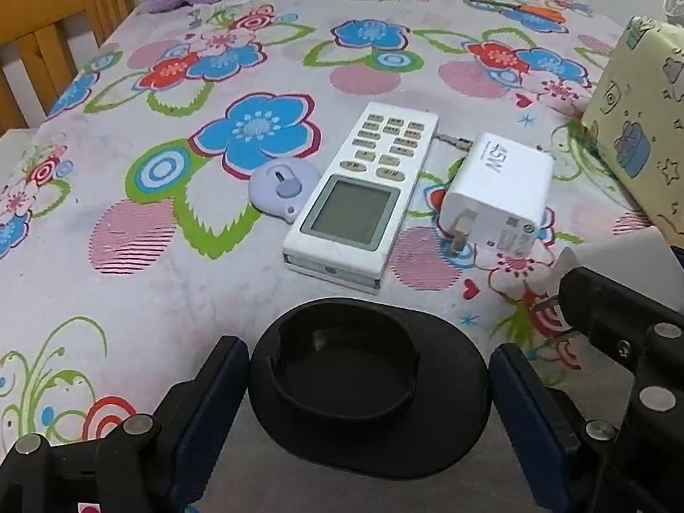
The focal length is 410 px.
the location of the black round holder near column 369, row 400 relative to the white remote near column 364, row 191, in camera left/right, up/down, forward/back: 2 millimeters to the right, 65 millimeters down and 85 millimeters back
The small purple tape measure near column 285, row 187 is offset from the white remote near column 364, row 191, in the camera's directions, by 40 millimeters to the left, 4 millimeters up and 13 millimeters forward.
